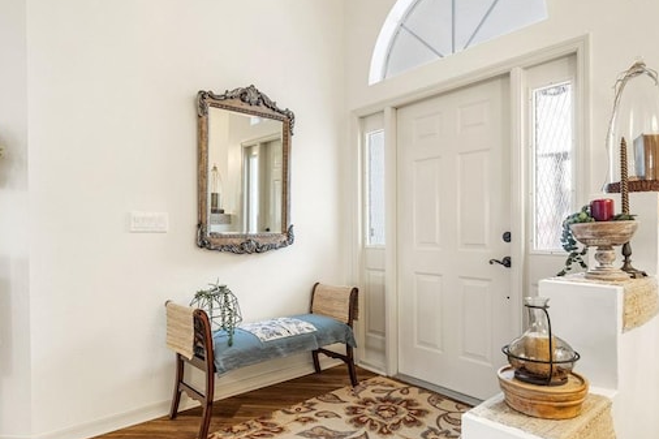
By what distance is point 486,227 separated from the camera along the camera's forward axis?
259 cm

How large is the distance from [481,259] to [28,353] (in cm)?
256

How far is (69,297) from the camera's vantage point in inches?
84.5

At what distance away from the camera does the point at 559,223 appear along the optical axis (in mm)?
2298

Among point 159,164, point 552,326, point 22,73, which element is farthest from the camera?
point 159,164

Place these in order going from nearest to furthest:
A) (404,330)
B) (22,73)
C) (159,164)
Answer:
(22,73)
(159,164)
(404,330)

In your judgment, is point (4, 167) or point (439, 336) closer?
point (4, 167)

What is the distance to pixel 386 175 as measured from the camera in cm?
313

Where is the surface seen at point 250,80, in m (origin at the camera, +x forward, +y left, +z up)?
(2.91, 0.55, 0.97)

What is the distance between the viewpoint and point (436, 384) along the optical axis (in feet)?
9.37

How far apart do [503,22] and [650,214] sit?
1543 millimetres

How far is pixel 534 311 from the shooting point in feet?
3.60

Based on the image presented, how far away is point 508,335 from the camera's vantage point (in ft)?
8.10

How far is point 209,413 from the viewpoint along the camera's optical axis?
212cm

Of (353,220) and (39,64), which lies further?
(353,220)

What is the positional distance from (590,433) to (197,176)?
233 cm

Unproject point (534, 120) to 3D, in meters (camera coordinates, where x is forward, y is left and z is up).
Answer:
(2.38, -1.16, 0.56)

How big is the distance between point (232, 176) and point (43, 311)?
4.29 feet

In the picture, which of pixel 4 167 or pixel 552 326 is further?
pixel 4 167

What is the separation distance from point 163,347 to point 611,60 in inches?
112

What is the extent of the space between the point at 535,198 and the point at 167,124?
86.8 inches

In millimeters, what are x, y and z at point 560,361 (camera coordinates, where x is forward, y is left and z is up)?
(1011, -563, -346)

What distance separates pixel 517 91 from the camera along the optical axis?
2.37m
